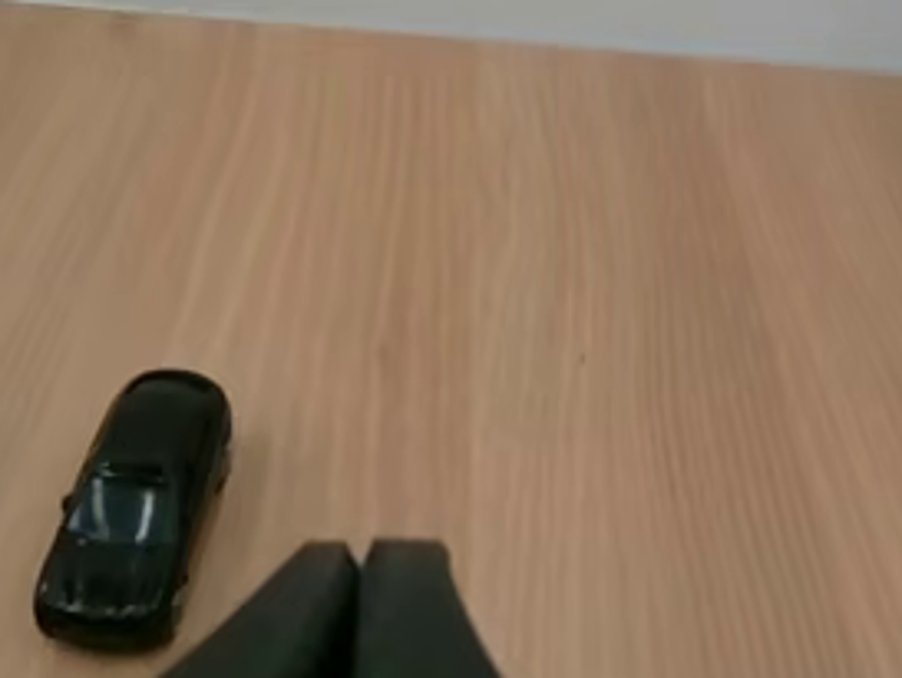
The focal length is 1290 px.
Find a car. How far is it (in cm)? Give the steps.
Pixel: (133, 501)
Edges: (74, 489), (199, 531)
Apparent size = √((199 − 74)² + (531 − 489)²) = 132 px
Actual size ≈ 2.7 cm
Distance = focal length × actual size / apparent size = 1290 × 2.7 / 132 = 26.4 cm
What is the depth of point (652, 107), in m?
0.45
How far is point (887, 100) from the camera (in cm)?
47.7
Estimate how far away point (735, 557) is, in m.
0.29
